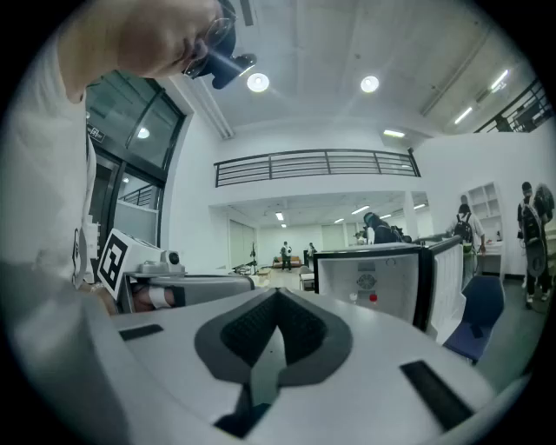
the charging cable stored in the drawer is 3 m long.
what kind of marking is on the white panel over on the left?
it has a black-and-white square marker pattern, like a fiducial tag.
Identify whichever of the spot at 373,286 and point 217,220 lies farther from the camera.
Point 217,220
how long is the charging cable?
3 m
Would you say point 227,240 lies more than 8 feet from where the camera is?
Yes
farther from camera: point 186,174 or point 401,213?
Point 401,213
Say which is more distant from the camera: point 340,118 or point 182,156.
Point 340,118
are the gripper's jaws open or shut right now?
they look open, with a gap between the two dark fingers.
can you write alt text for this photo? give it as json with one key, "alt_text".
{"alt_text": "fisheye view from a gripper in a bright white room with a railed balcony, a person leaning in on the left and others in the background"}
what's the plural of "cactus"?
cacti or cactuses
